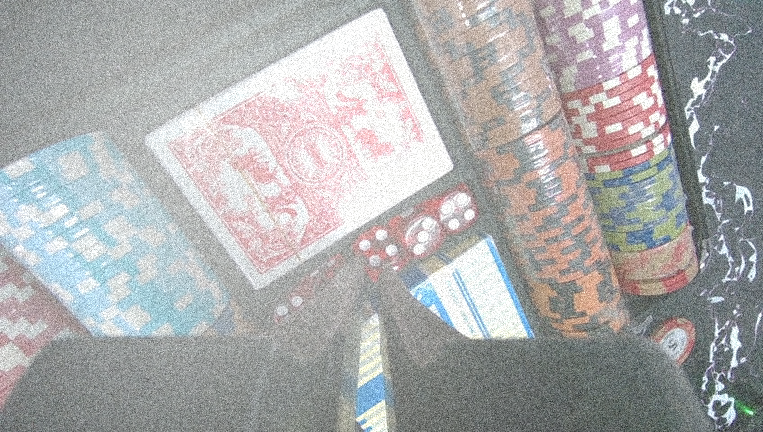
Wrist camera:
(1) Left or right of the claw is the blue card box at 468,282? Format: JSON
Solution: {"value": "right"}
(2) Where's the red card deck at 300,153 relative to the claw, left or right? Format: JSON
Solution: {"value": "left"}
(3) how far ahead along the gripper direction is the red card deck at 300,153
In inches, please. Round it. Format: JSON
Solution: {"value_in": 1}
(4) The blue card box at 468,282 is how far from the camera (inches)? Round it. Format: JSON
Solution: {"value_in": 7}
